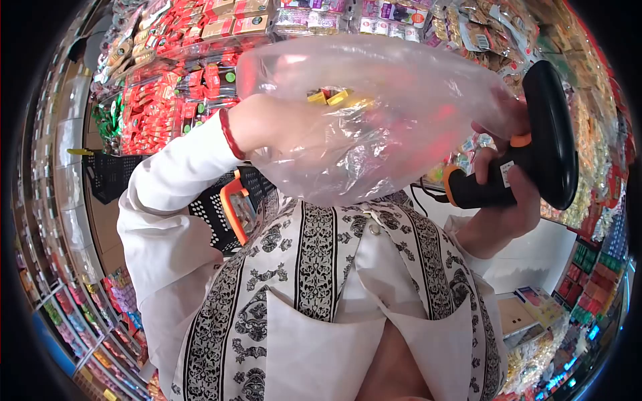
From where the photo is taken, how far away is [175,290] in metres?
0.144

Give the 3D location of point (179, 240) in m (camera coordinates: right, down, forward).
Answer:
(-0.149, 0.032, 0.168)

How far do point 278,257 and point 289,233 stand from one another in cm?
2.6

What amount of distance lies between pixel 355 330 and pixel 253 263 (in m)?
0.111

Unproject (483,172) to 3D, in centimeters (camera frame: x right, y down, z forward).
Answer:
(12.9, -3.0, 13.1)

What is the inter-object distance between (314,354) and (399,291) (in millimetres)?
97

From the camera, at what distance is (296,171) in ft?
0.601

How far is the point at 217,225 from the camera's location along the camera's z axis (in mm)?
1067

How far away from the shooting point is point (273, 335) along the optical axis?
0.135m

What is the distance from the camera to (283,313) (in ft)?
0.481

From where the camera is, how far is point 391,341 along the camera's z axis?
13.9 centimetres

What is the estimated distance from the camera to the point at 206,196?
104.1 cm

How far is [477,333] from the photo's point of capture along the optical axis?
145mm

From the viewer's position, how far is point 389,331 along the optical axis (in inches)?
5.76

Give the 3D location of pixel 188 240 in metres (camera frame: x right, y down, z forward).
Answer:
(-0.146, 0.033, 0.179)
